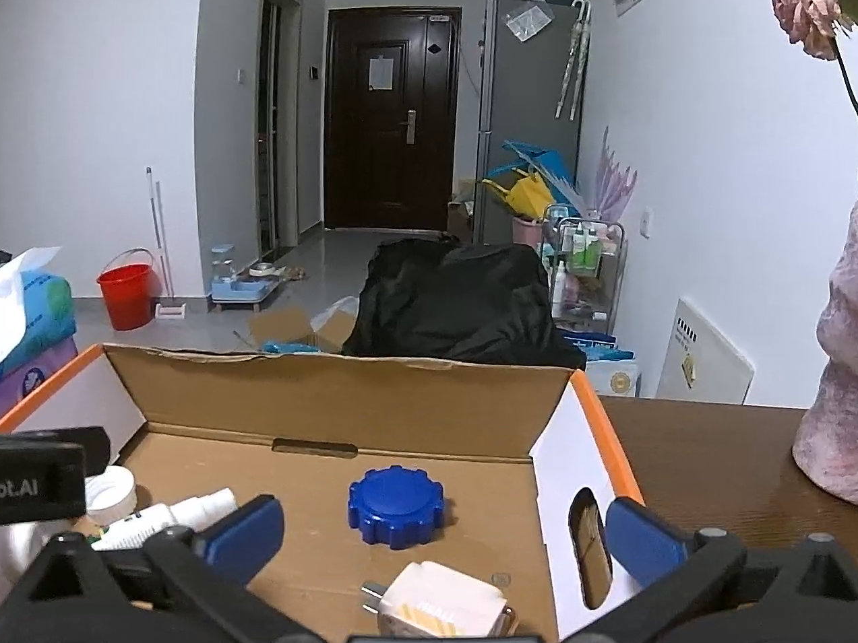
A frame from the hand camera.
What width must the gripper clear to close on the blue knob-like cap at 397,508? -> 5.0 centimeters
